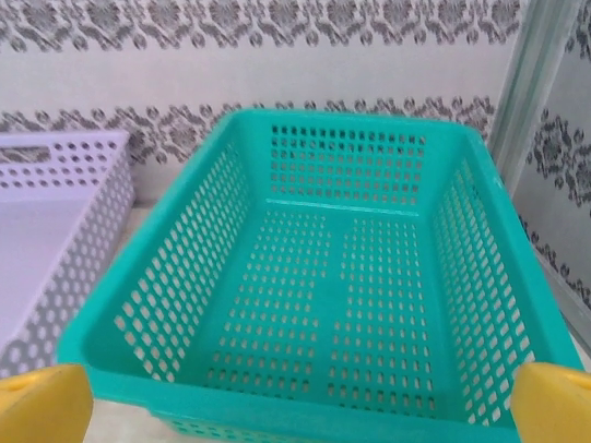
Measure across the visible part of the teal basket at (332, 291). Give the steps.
True size ~ 26.0 cm
Opposite edges: (125, 249), (559, 315)
Size in the image = sqrt((559 - 125)**2 + (315 - 249)**2) = 439 px
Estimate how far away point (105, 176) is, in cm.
39.8
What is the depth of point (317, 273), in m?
0.409
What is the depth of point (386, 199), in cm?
48.3
